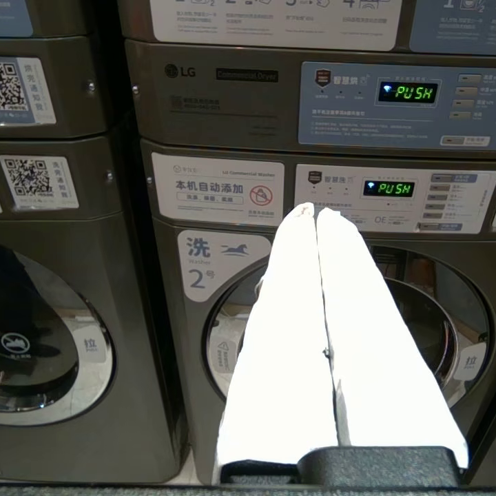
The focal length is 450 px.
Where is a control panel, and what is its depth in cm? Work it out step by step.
Pixel: (395, 189)
Endpoints: (294, 196), (489, 203)
Size in the image = sqrt((489 - 294)^2 + (203 - 196)^2) = 195 px
Actual size: about 28.0 cm
Depth = focal length * actual size / size in the image = 450 * 28.0 / 195 = 64.6 cm
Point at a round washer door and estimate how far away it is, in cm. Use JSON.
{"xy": [438, 324], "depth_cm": 81.2}
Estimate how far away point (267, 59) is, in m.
0.540
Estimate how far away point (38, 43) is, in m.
0.557
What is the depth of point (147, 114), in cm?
60.8
